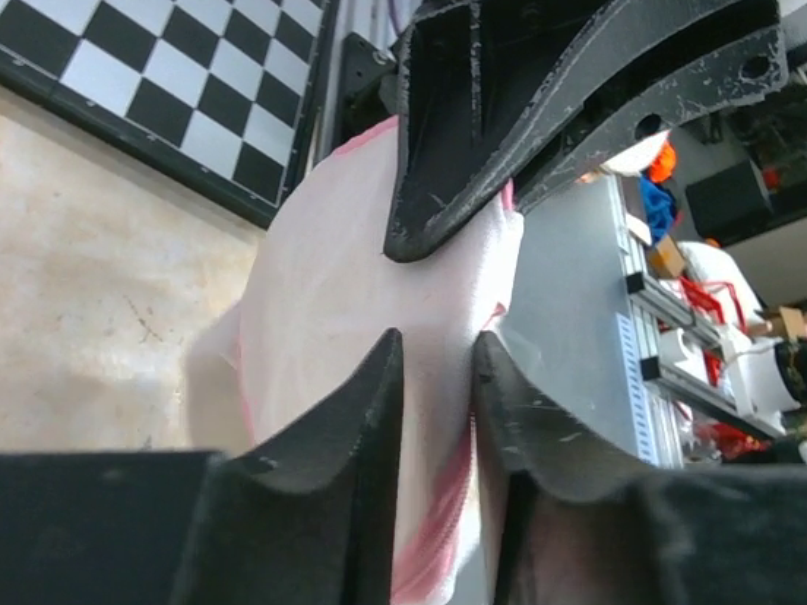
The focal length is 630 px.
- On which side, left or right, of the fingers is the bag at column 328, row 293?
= left
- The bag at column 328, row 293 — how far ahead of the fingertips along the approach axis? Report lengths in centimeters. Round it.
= 3
